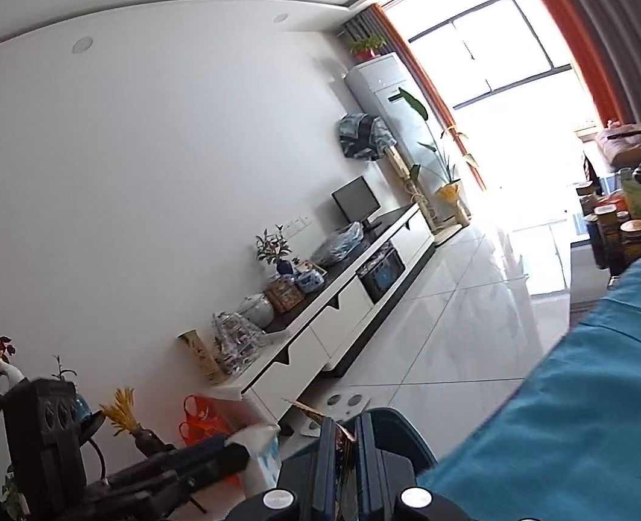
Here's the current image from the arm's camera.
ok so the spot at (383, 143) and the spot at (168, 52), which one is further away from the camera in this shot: the spot at (383, 143)
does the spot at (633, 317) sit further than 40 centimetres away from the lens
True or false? false
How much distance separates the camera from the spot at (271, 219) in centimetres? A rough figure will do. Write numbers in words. two hundred twenty-one centimetres
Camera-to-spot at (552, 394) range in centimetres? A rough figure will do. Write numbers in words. twenty centimetres
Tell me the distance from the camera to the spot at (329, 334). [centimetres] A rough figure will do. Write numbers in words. one hundred eighty-two centimetres
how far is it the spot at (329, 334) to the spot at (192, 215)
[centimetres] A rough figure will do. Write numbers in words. ninety-five centimetres
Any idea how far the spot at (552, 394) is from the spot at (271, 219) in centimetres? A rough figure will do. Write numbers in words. two hundred nine centimetres
